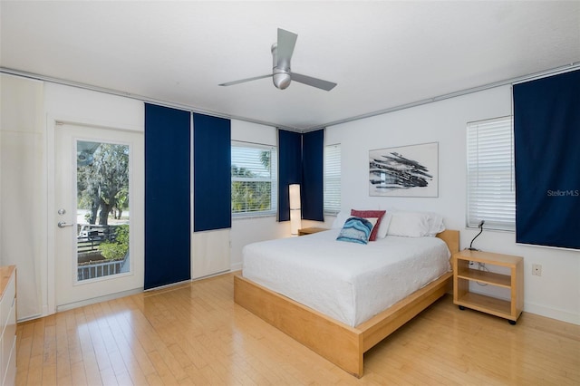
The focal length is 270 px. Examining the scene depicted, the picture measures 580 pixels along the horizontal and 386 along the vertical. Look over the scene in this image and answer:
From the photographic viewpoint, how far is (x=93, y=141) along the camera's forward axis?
10.4ft

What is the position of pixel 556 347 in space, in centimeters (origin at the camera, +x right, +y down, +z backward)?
(220, 128, -221)

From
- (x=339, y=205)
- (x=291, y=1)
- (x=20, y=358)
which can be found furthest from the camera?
(x=339, y=205)

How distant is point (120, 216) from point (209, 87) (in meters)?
1.95

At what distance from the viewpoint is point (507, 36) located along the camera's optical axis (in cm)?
210

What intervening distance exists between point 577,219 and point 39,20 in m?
4.74

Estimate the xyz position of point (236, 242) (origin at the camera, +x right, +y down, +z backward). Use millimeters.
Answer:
(-879, 819, -4438)

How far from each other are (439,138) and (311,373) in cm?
309

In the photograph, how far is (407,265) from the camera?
2.50m

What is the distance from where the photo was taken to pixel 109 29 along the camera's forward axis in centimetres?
200

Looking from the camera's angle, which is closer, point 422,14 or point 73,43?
point 422,14

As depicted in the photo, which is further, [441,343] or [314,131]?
[314,131]

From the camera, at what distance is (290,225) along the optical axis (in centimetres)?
516

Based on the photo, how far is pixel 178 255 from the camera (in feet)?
12.3

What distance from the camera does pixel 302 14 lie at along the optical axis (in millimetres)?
1811

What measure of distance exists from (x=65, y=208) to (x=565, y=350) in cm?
494

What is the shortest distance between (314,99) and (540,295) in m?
3.32

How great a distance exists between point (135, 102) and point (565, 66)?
4670mm

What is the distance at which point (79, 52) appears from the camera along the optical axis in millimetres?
2326

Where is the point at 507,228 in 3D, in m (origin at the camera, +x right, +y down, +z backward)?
(2.41, 0.40, -2.96)

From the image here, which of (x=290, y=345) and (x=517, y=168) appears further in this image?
(x=517, y=168)

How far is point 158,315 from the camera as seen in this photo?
2822 millimetres

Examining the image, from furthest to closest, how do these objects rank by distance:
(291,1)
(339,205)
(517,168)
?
(339,205) → (517,168) → (291,1)
